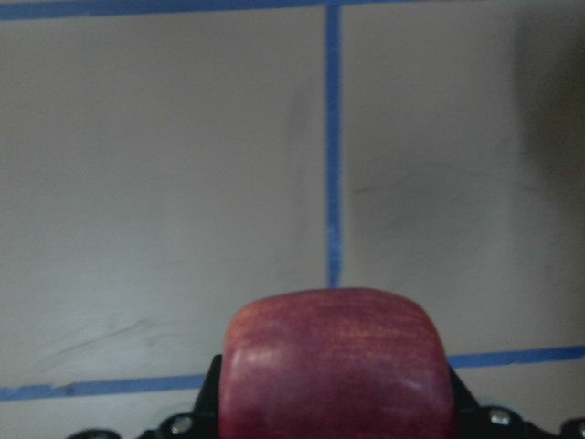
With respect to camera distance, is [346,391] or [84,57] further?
[84,57]

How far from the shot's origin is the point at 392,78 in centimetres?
26.9

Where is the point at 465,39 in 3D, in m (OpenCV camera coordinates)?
(0.108, -0.113, 0.268)

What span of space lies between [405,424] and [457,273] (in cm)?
19.6

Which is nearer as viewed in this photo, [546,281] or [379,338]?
[379,338]

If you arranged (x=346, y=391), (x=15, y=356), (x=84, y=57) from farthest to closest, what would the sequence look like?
(x=15, y=356) → (x=84, y=57) → (x=346, y=391)

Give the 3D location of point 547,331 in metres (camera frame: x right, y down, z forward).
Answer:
(0.175, 0.077, 0.292)

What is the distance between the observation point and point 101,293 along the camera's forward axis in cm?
27.8

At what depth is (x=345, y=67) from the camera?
0.267m

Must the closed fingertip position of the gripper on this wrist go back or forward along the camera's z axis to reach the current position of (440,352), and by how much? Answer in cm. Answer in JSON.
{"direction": "back", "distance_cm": 4.0}

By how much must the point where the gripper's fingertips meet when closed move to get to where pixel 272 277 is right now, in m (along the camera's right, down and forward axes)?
(-0.026, -0.019, 0.121)

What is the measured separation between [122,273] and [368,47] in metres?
0.214

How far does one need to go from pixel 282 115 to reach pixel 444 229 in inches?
5.09

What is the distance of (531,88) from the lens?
273 mm

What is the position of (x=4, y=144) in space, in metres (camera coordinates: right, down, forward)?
(-0.182, -0.047, 0.265)

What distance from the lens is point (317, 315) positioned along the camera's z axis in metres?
0.120

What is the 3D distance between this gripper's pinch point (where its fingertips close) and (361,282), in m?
0.129

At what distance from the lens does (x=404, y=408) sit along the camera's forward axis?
0.108 meters

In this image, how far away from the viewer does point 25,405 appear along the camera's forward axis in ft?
0.934

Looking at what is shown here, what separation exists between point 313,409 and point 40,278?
24.0cm

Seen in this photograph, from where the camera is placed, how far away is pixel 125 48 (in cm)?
26.1

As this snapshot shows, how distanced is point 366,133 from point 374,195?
0.040 m

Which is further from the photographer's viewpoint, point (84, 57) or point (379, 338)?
point (84, 57)

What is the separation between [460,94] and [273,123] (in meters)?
0.121

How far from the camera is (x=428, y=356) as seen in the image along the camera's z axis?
0.115m

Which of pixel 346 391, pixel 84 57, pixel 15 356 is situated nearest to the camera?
pixel 346 391

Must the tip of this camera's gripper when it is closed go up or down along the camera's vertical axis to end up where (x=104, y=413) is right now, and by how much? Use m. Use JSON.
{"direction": "down", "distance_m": 0.074}
